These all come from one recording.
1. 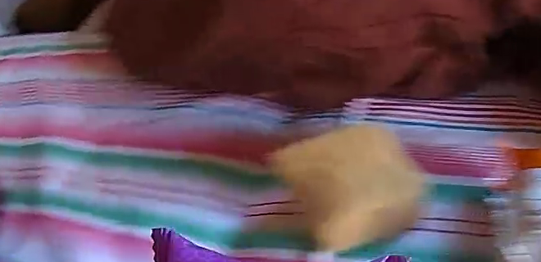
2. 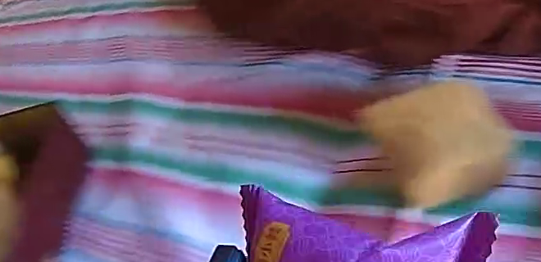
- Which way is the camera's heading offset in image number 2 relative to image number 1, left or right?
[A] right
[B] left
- [B]
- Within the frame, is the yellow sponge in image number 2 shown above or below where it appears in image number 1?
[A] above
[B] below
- [A]
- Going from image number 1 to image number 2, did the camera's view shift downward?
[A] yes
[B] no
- [A]
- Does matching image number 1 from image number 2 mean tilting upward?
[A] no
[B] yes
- [B]
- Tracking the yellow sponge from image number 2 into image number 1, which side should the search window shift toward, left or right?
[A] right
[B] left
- [B]
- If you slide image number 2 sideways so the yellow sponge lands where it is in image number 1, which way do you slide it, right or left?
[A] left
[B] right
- [A]
